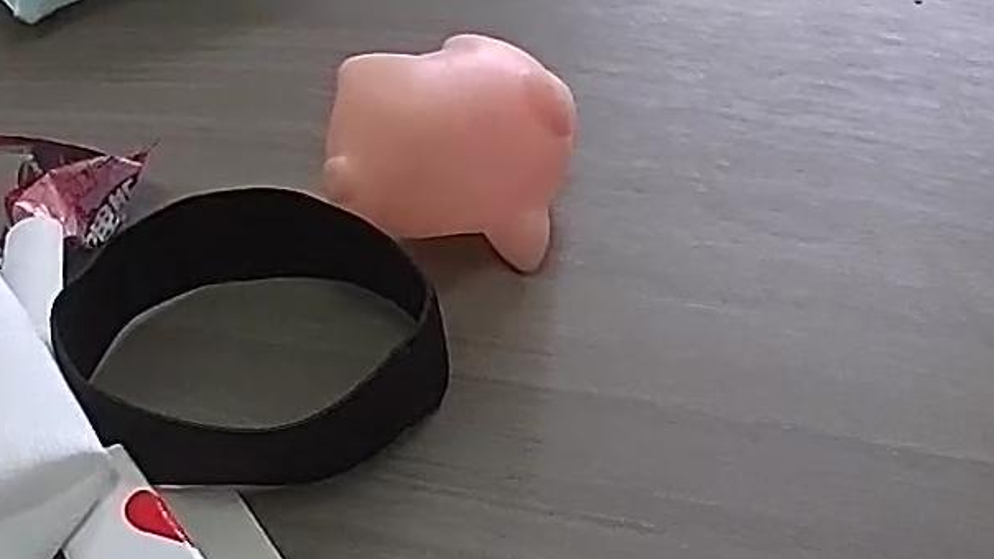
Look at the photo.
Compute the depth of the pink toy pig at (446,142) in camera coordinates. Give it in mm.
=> The depth is 155 millimetres.
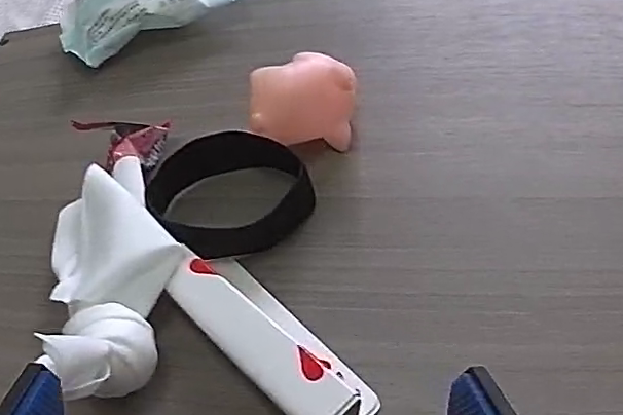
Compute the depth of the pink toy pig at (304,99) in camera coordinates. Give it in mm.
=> The depth is 234 millimetres.
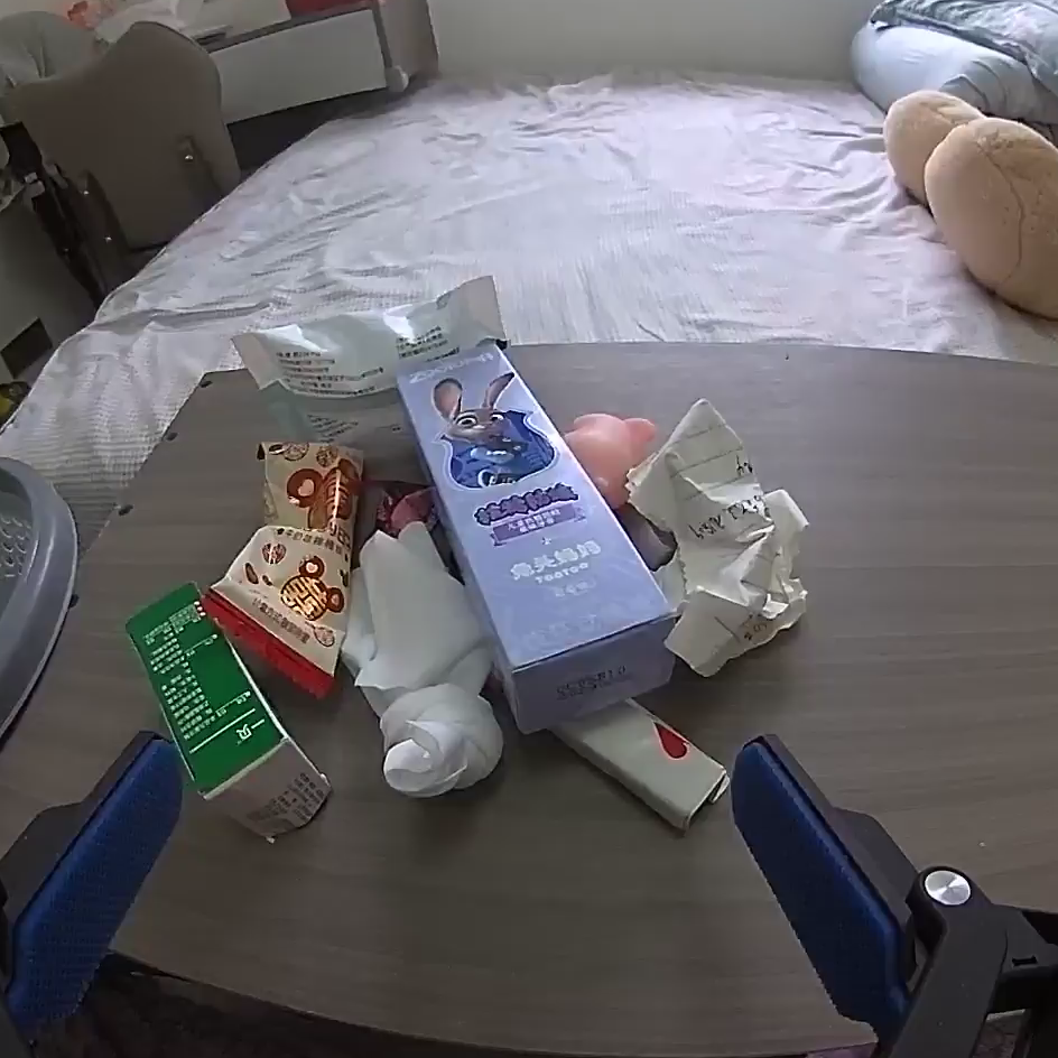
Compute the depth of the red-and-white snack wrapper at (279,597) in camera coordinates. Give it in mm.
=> The depth is 224 millimetres.
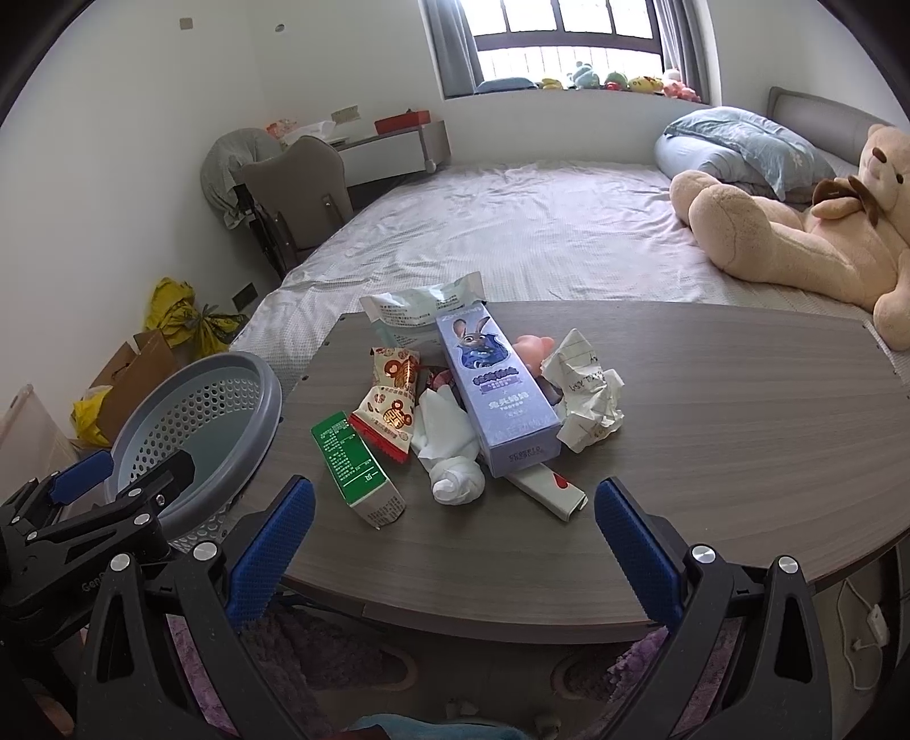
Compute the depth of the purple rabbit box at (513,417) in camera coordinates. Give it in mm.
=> The depth is 195 millimetres.
